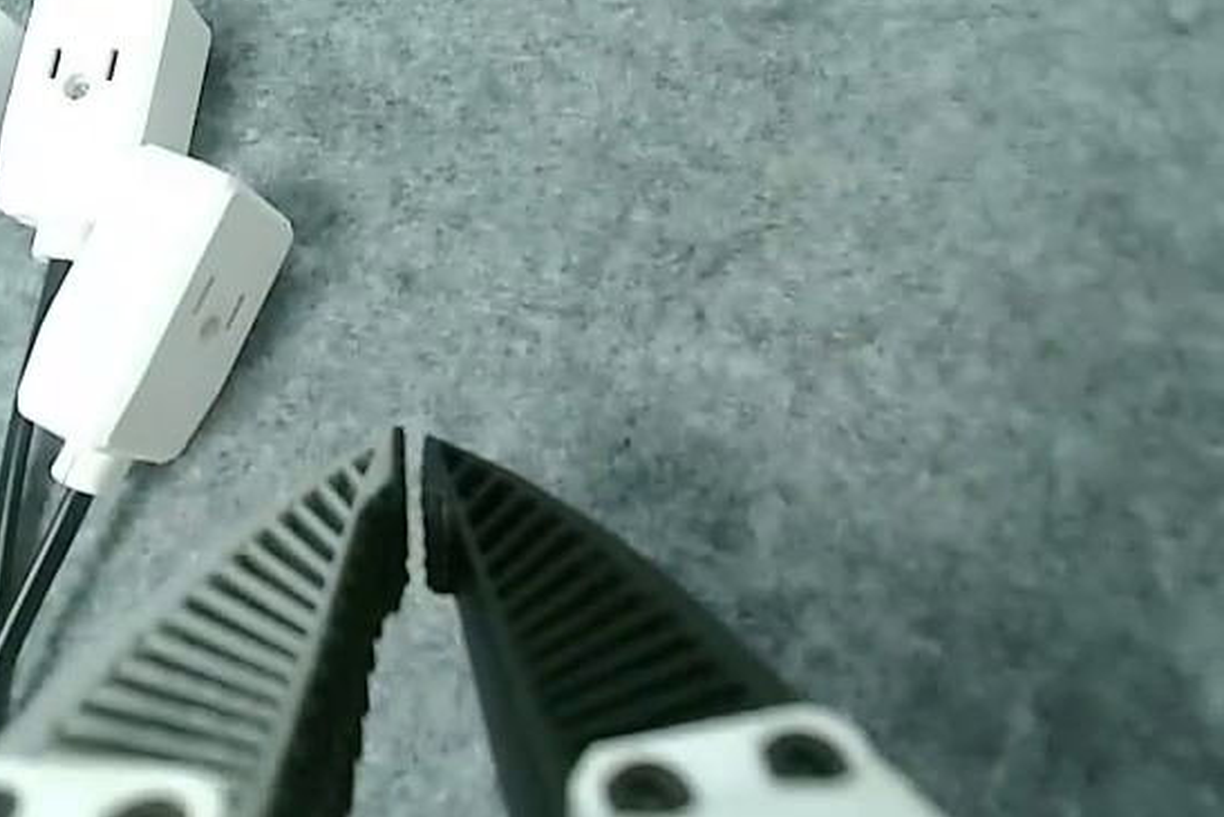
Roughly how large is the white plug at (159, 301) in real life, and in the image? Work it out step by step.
Actual size ≈ 5.7 cm
Endpoints: (78, 490), (216, 169)
Apparent size = √((216 − 78)² + (490 − 169)²) = 349 px
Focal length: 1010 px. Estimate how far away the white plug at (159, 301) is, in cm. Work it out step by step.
Depth = focal length × actual size / apparent size = 1010 × 5.7 / 349 = 16.5 cm
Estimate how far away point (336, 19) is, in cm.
21.1
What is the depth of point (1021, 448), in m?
0.158
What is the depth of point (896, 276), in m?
0.172
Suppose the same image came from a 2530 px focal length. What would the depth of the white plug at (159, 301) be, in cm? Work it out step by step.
Depth = focal length × actual size / apparent size = 2530 × 5.7 / 349 = 41.3 cm
